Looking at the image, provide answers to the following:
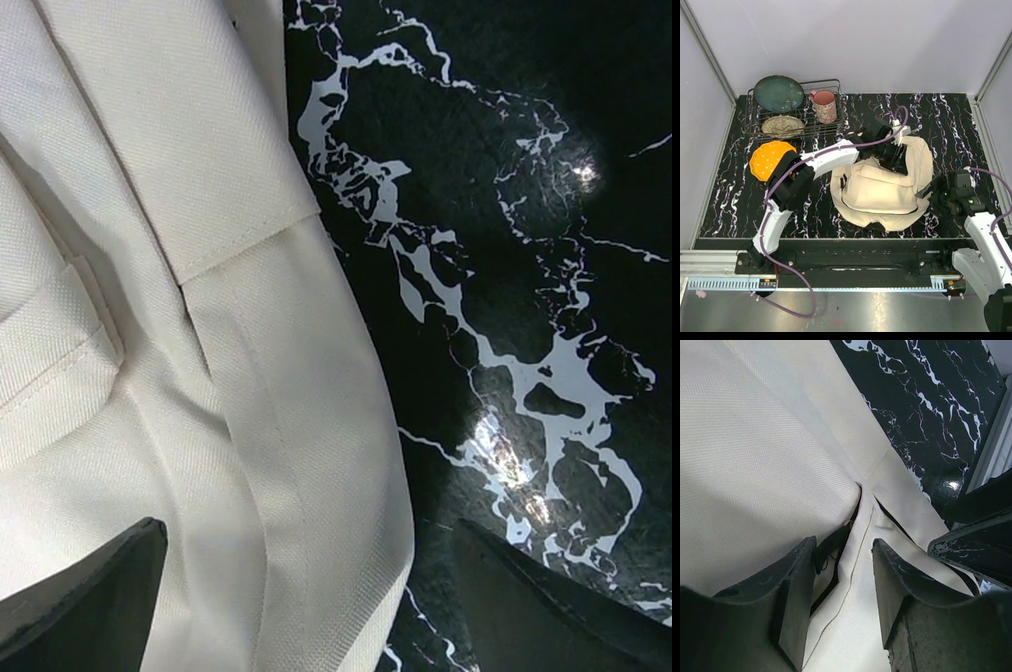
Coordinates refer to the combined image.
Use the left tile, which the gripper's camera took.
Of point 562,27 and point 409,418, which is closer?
point 562,27

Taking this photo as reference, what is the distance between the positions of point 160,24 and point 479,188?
3.91 inches

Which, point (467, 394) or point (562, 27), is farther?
point (467, 394)

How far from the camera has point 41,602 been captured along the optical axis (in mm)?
84

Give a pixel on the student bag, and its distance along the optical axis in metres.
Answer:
[30,168], 0.167 metres

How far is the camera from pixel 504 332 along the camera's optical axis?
0.183 meters

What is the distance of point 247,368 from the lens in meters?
0.166

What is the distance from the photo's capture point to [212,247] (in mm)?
156

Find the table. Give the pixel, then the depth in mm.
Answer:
(561,280), 168 mm

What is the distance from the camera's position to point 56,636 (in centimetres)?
7.9

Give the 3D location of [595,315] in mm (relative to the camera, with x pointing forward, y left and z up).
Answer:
(168, -78, 6)

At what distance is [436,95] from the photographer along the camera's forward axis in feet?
0.526

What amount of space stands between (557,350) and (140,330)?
0.137m

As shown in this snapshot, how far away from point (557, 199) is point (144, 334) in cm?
13.6

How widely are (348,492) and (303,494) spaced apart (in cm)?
1.4

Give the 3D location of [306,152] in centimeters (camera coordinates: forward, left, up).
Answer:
(18.5, 1.0, 6.1)

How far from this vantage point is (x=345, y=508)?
165 millimetres

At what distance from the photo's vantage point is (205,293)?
165mm
